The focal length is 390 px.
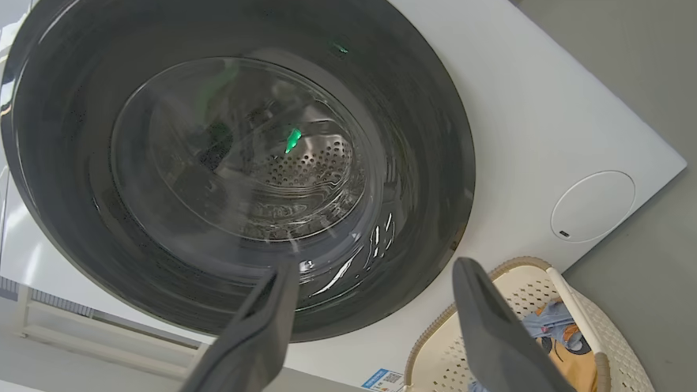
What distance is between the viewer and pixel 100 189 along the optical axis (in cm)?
42.1

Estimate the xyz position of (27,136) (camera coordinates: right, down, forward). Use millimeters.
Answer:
(-290, -54, 355)

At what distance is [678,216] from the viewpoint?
443 millimetres

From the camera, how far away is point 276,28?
32.1cm

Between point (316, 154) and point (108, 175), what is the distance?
0.222m

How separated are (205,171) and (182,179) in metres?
0.027

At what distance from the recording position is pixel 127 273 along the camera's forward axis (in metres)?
0.464

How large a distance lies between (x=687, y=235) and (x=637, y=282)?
0.252 feet

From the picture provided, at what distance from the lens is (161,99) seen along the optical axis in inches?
15.43

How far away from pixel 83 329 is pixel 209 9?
1.849 meters

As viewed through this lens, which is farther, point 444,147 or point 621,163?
point 621,163

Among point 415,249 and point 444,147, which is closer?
point 444,147

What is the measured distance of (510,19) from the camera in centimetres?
34.1

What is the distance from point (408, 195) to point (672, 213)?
1.096 feet

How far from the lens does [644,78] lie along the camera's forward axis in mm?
565

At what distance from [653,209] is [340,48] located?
0.442 m

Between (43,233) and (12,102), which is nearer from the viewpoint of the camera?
(12,102)

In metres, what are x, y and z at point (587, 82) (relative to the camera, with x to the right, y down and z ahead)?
(0.237, -0.113, 0.376)

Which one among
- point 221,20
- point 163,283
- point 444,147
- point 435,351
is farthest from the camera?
point 435,351

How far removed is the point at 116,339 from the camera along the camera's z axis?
1692mm

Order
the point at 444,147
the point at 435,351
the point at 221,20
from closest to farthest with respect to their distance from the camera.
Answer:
the point at 221,20 → the point at 444,147 → the point at 435,351

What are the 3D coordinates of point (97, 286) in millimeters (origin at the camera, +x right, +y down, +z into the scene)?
(-302, 109, 474)

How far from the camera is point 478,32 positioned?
346 mm
